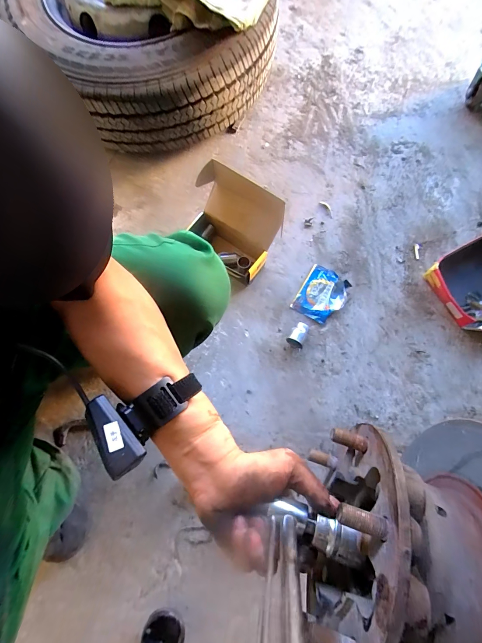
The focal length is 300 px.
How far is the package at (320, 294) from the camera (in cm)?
67.9
